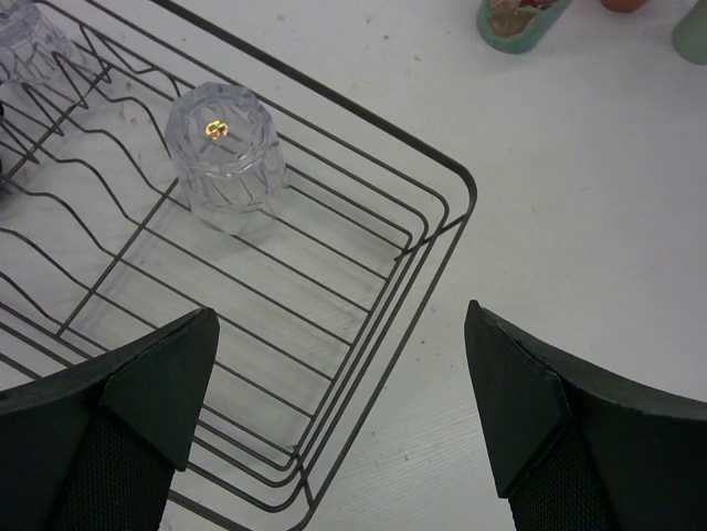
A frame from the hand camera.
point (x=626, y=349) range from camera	0.385m
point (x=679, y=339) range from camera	0.396m
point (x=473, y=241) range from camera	0.392m
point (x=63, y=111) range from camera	0.369m
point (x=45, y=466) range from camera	0.070m
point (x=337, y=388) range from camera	0.342m
